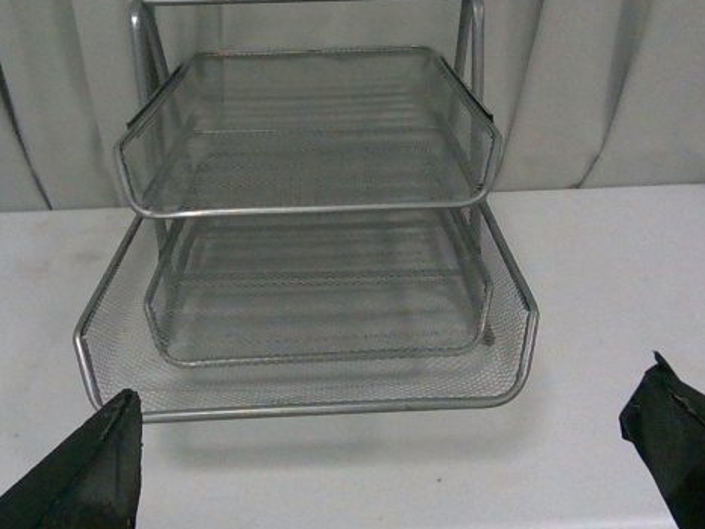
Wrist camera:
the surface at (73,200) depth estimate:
71.3 centimetres
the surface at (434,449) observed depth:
43.3 centimetres
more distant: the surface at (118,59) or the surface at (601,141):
the surface at (601,141)
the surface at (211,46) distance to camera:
62.4 centimetres
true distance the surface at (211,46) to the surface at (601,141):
46.7 centimetres
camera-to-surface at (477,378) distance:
33.8 centimetres
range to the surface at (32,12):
58.5 centimetres
